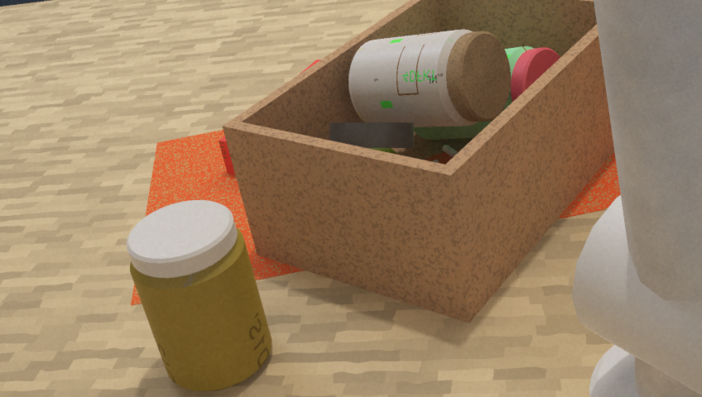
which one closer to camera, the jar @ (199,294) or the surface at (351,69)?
The jar @ (199,294)

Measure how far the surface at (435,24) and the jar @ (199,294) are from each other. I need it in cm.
41.7 centimeters

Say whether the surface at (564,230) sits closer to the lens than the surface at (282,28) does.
Yes

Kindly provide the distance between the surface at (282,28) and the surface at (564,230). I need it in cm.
60.0 centimeters

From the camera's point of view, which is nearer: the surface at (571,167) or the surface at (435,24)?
The surface at (571,167)

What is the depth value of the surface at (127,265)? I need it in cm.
75.1 centimeters

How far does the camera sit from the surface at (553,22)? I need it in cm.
79.0 centimeters

